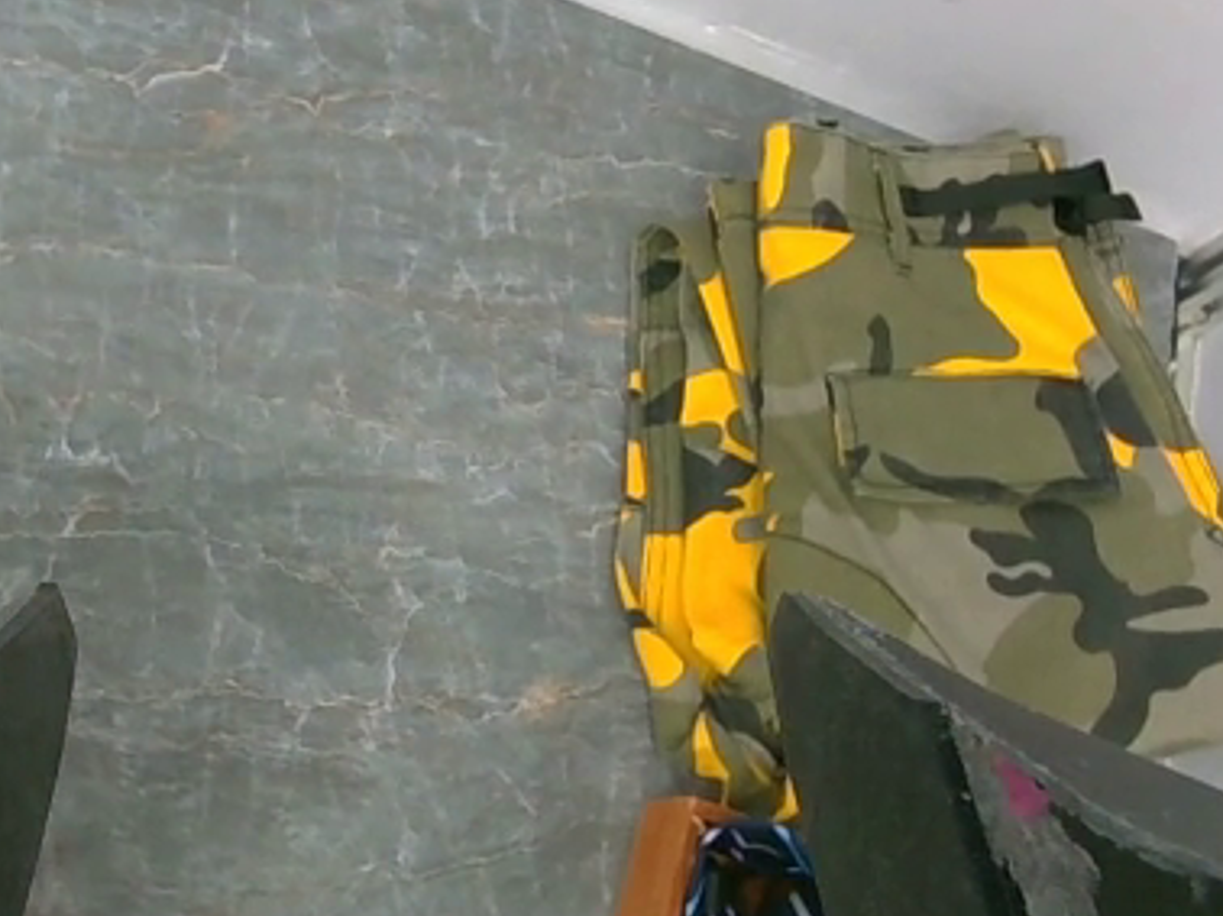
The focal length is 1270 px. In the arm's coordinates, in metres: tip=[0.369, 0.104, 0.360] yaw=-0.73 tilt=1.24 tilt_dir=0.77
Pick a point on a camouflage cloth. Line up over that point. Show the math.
Camouflage cloth: at (904, 409)
Going straight down, the gripper lands at: (238, 829)
Gap right in the picture ~ 0.269 m
Gap up in the picture ~ 0.171 m
Picture right, in the arm's axes = (cos(yaw), sin(yaw)) = (cos(-0.73), sin(-0.73)) = (0.745, -0.667)
Picture up, in the arm's axes = (-sin(yaw), cos(yaw)) = (0.667, 0.745)
Move = gap right * picture right + gap up * picture up = 0.269 * (0.745, -0.667) + 0.171 * (0.667, 0.745) = (0.314, -0.052) m
Target = tip + move = (0.369, 0.104) + (0.314, -0.052) = (0.683, 0.052) m
Length of the move = sqrt(0.314**2 + (-0.052)**2) = 0.318 m
Already lined up (within 0.02 m)? 0.318 >= 0.02, so no
